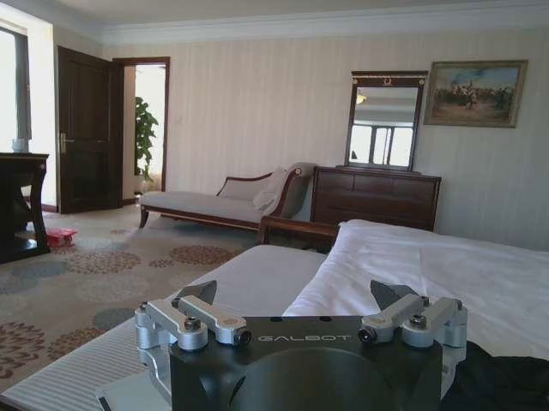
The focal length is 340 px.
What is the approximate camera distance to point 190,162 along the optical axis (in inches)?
170.24

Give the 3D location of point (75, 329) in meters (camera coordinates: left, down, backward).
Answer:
(1.004, 0.600, -1.678)

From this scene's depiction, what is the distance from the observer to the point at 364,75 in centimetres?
343.0

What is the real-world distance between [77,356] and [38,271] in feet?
6.416

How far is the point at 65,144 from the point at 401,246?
13.711ft

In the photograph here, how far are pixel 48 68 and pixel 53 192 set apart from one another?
1.446 metres

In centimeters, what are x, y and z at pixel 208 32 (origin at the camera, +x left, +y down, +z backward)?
(80.2, -212.0, -402.8)

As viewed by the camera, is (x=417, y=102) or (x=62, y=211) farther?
(x=62, y=211)

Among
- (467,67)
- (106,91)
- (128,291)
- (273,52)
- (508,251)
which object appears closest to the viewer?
(508,251)

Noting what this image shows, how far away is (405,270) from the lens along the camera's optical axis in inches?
40.18

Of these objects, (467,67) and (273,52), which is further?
(273,52)

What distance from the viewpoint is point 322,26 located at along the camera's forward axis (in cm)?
360.0

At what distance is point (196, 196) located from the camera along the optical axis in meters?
3.942

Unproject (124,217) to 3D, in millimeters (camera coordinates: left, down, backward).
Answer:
(1896, 104, -4233)

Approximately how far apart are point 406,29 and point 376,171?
1.501m

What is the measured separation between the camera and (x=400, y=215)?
10.214ft

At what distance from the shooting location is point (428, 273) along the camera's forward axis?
1004mm

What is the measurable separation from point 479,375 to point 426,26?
145.78 inches

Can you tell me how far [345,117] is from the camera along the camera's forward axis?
3639 millimetres

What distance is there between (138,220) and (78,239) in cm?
105.3

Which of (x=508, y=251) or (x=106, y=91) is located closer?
(x=508, y=251)

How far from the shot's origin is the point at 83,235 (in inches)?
130.04

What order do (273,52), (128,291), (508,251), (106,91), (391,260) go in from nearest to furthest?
(391,260) < (508,251) < (128,291) < (273,52) < (106,91)
